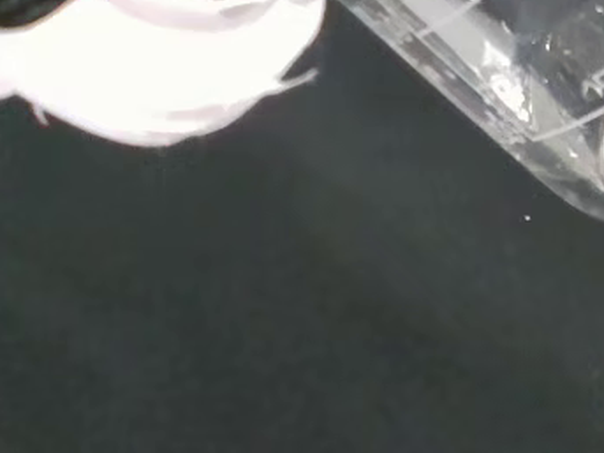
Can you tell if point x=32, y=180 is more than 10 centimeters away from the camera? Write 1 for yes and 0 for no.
1
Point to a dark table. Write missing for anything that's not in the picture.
x=240, y=446
